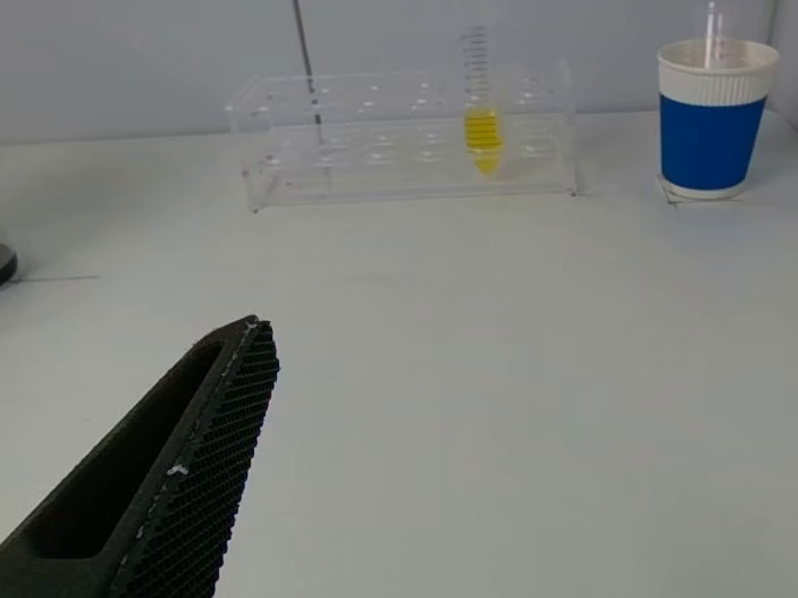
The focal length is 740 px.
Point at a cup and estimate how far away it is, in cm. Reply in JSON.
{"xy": [714, 83], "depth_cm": 45.5}
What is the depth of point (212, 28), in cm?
62.4
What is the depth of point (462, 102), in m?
0.662
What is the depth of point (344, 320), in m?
0.410
